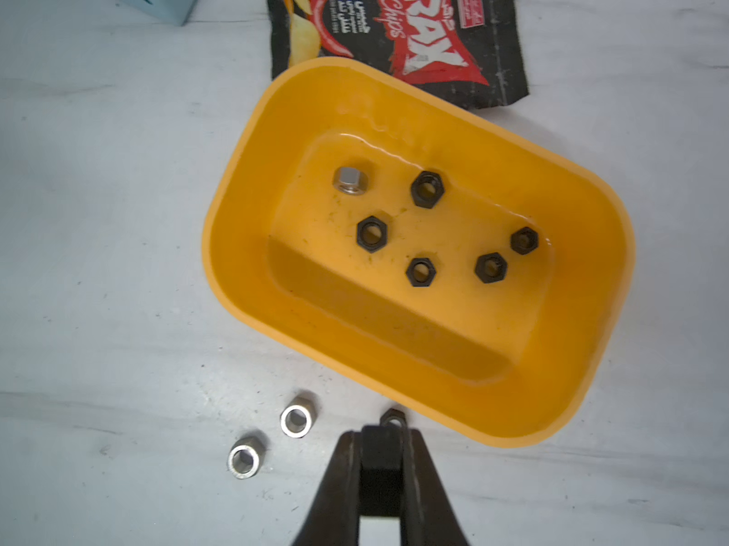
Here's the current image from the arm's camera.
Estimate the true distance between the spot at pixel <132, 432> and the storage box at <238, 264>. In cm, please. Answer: 16.1
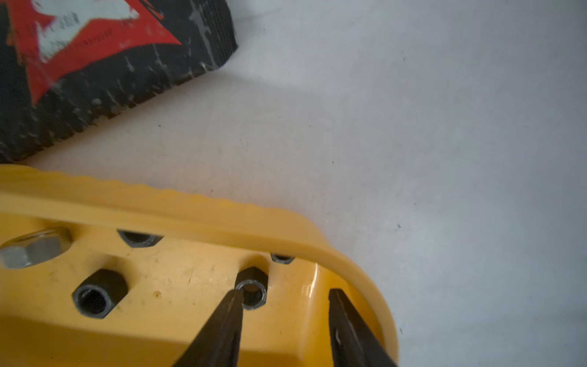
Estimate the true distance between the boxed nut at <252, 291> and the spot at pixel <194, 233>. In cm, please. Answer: 8.6
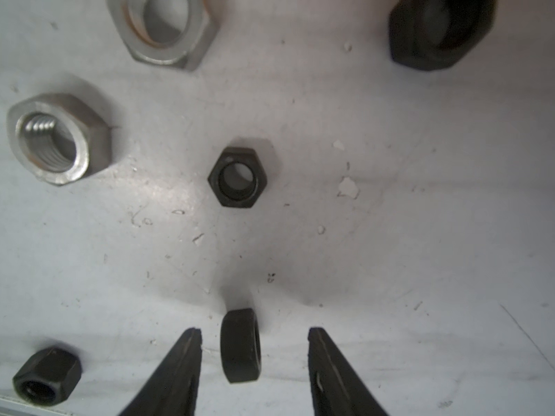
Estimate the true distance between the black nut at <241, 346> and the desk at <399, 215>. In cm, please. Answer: 8.0
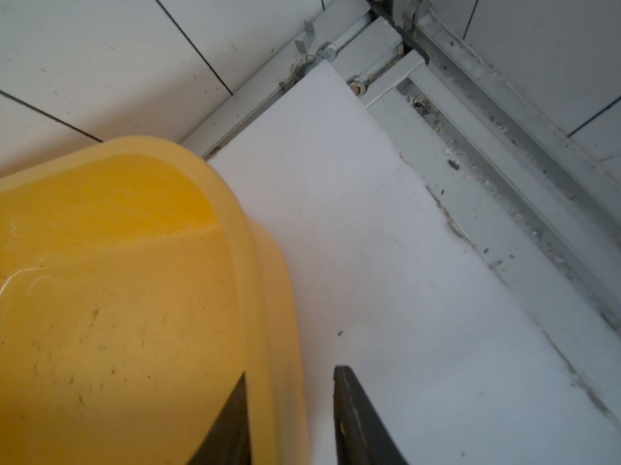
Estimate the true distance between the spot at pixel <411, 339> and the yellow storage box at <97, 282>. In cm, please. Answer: 16.4
